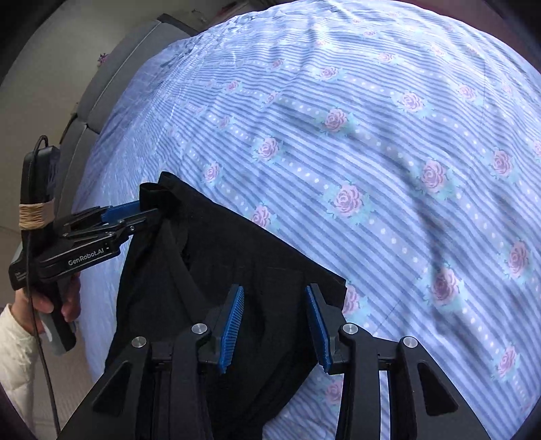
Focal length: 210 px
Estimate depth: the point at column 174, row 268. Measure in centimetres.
roughly 18.8 cm
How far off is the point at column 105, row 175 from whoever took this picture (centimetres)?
roughly 55.9 cm
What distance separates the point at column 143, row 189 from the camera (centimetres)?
roughly 20.1 cm
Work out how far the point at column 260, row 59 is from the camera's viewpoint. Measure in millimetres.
roughly 212 mm
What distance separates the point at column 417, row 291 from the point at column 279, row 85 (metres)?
roughly 0.218 m
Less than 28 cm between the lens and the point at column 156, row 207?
yes
